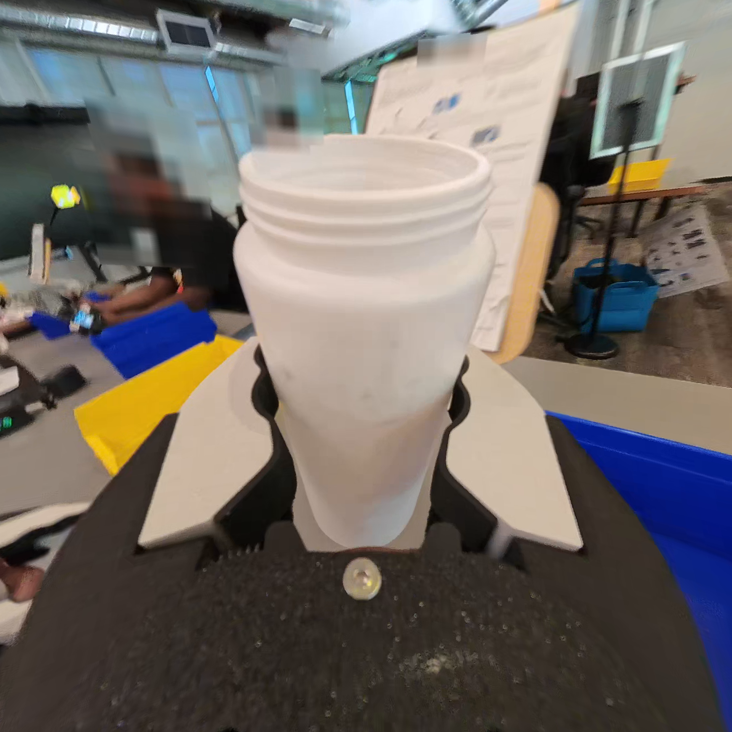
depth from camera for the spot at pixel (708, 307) 1.801 metres
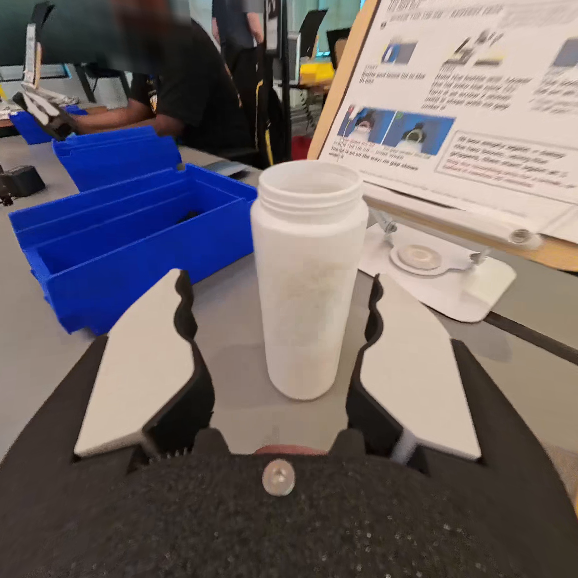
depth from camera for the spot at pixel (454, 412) 0.065 metres
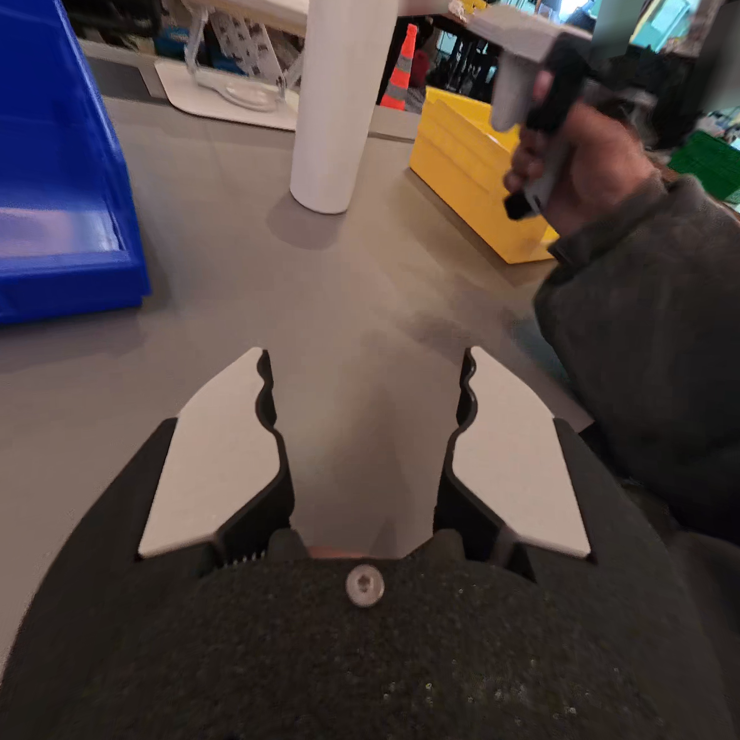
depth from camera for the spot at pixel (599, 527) 0.061 metres
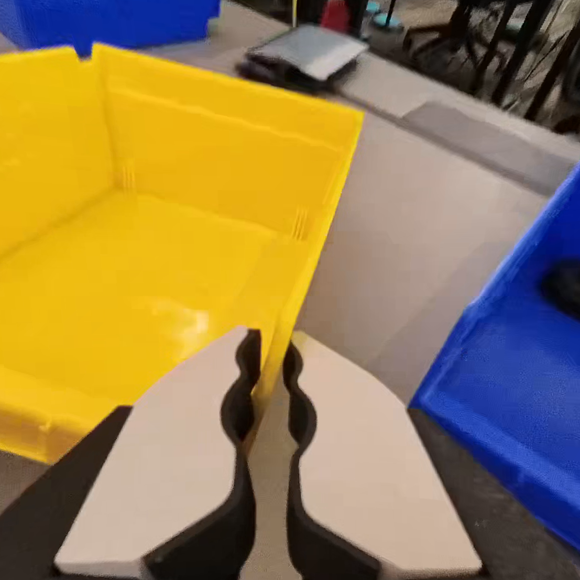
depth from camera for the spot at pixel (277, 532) 0.204 metres
